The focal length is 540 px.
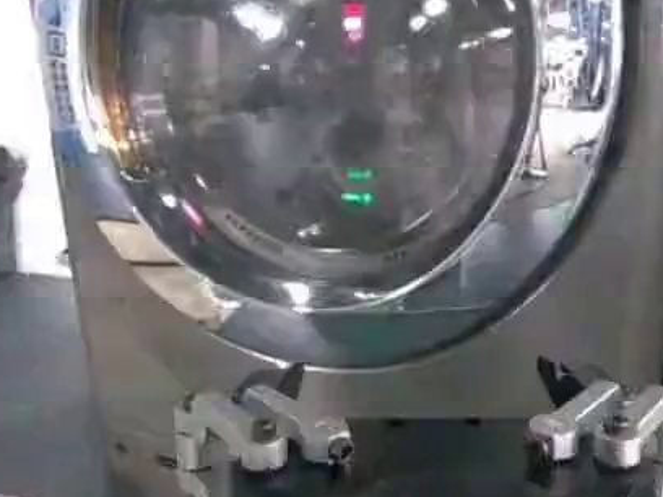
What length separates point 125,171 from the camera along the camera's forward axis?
63.3 centimetres

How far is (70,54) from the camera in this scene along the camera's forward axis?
601 mm

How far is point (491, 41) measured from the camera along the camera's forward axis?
47.8cm

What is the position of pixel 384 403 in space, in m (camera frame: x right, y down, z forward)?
(0.062, 0.176, 0.613)

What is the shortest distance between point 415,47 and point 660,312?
1.151 ft

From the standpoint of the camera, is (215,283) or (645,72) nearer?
(645,72)

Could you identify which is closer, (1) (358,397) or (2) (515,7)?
(2) (515,7)

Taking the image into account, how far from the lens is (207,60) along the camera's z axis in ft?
2.011

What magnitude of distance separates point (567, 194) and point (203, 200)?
410mm

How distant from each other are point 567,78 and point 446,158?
0.139 m

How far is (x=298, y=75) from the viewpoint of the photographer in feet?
1.879

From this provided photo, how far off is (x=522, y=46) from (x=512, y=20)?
0.024 m

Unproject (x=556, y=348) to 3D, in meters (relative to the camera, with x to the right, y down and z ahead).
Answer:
(0.228, 0.101, 0.523)

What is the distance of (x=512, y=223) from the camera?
1.604 ft

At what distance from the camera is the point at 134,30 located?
24.31 inches

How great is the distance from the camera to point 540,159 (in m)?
0.466

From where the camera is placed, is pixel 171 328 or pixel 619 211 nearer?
pixel 619 211
